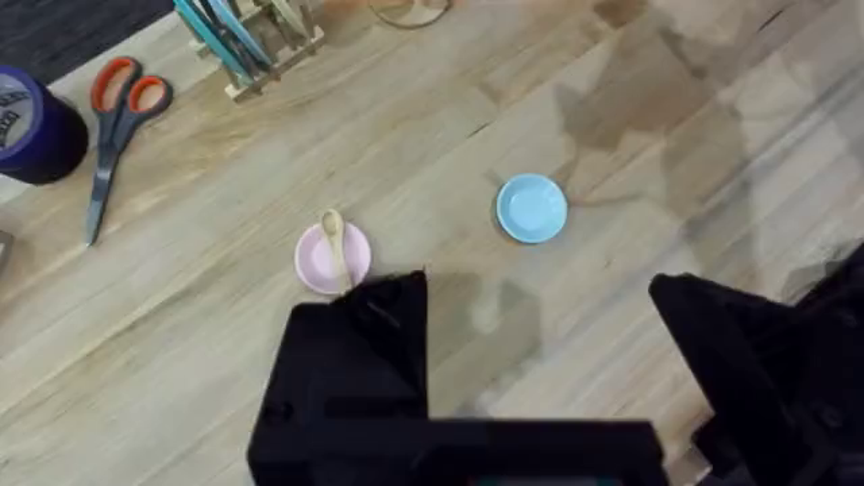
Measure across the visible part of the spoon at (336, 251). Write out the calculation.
Real size ≈ 7.7 cm
Edges: (330, 209), (341, 280)
Size in the image = √((341 - 330)² + (280 - 209)²) = 72 px
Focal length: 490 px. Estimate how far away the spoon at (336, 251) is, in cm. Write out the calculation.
Distance from the camera = focal length · real size / size in the image = 490 · 7.7 / 72 = 52.4 cm
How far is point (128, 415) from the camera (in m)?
0.49
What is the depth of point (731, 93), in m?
0.60
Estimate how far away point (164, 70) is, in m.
0.55
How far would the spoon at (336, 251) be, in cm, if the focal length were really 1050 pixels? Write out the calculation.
Distance from the camera = focal length · real size / size in the image = 1050 · 7.7 / 72 = 112.3 cm
